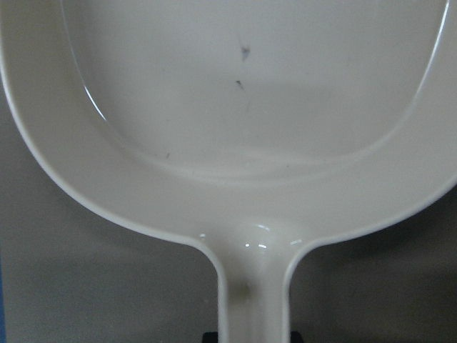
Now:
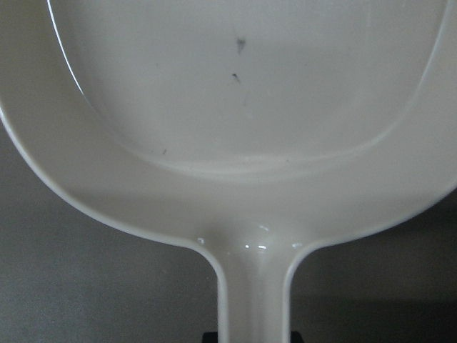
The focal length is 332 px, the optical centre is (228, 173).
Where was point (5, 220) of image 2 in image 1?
[35, 237]
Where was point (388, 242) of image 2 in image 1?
[451, 270]
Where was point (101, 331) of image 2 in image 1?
out of view
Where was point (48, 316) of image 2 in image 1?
out of view
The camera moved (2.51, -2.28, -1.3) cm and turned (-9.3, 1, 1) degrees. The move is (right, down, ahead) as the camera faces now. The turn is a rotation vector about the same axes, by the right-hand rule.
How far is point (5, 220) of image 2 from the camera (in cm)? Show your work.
In image 1: (35, 237)
Lens distortion: small
Without the rotation = (35, 237) rotated by (9.3, -1, -1) degrees = (32, 186)
Parallax in y = 186 - 220 = -34 px
Pixels from centre = 186 - 173 = 13 px
Depth = (focal length · move down - pixels from centre · move ahead) / parallax = (332 · (-2.28) - 13 · (-1.3)) / (-34) = (-756.96 - (-16.9)) / (-34) = -740.06 / (-34) = 21.8 cm
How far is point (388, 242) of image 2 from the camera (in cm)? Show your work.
In image 1: (451, 270)
Lens distortion: small
Without the rotation = (451, 270) rotated by (9.3, -1, -1) degrees = (437, 209)
Parallax in x = 437 - 388 = 49 px
Pixels from centre = 437 - 228 = 209 px
Depth = (focal length · move right - pixels from centre · move ahead) / parallax = (332 · 2.51 - 209 · (-1.3)) / 49 = (833.32 - (-271.7)) / 49 = 1105.02 / 49 = 22.6 cm
